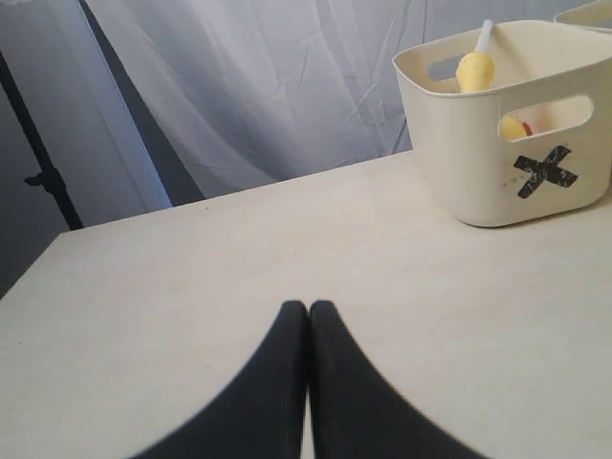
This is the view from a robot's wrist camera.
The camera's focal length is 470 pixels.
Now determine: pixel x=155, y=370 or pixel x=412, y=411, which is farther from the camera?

Pixel x=155, y=370.

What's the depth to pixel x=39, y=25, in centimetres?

Around 87.8 cm.

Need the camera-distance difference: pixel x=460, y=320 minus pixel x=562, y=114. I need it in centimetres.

Around -16.3 cm.

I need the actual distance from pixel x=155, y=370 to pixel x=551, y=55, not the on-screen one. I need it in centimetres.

Around 53.5 cm.

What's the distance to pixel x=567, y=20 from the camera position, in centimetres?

Around 58.1 cm.

